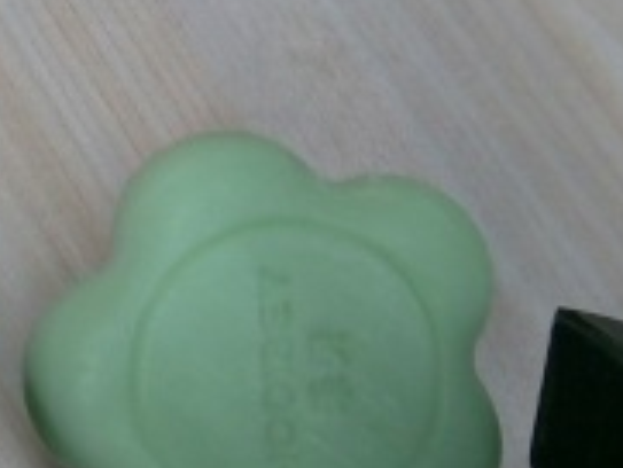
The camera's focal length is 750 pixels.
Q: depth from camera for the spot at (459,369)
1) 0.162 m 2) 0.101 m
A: 2
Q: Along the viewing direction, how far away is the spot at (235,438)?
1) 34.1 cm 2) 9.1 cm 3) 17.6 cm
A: 2
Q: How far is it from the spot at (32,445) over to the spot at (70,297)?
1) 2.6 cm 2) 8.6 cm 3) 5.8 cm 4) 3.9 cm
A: 4
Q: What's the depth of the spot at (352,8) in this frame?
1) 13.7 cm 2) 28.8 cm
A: 1
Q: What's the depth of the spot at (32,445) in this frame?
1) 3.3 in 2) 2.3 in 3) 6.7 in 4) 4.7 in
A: 4
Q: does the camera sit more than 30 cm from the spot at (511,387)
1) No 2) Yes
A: 1
